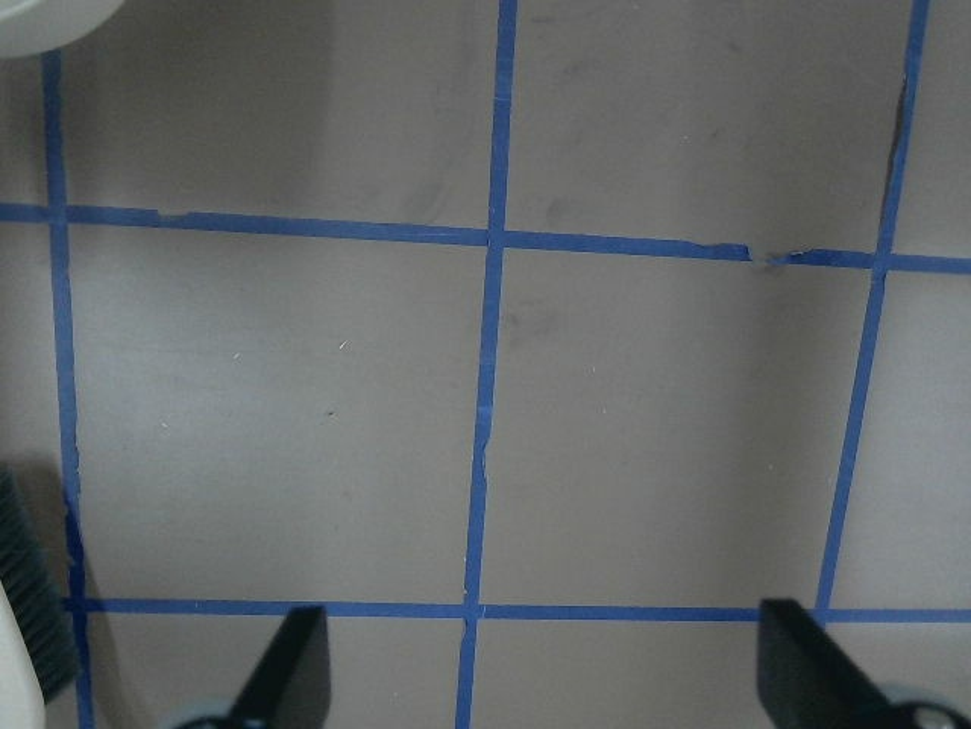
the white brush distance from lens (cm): 41
